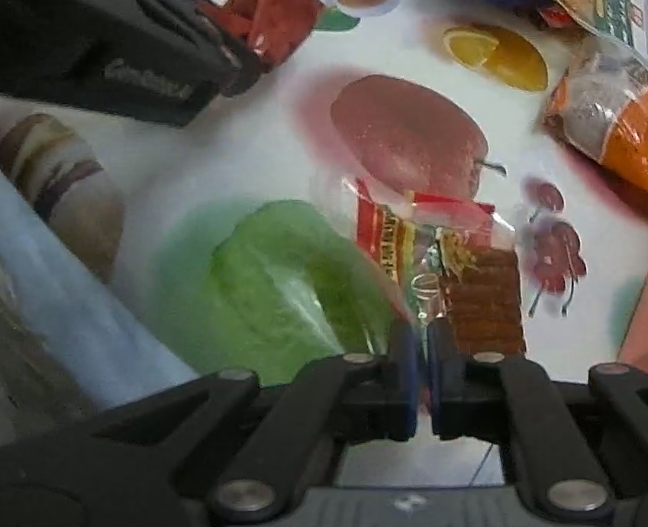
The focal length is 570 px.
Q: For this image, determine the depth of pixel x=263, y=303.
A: about 7.9 in
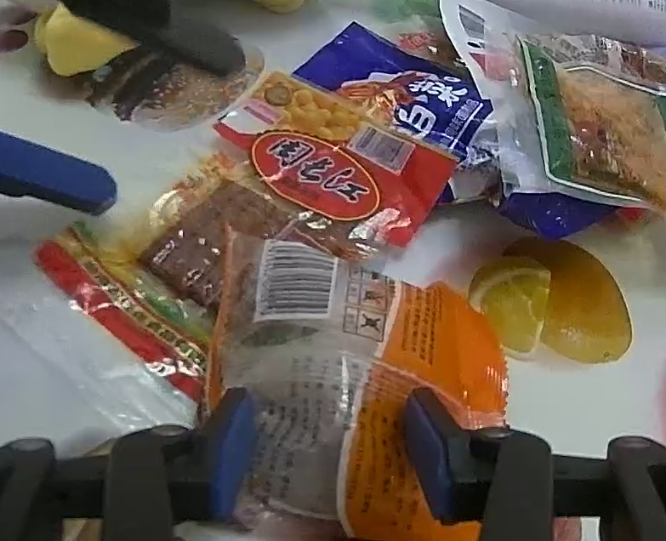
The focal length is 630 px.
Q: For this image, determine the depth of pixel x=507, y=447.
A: about 3.6 in
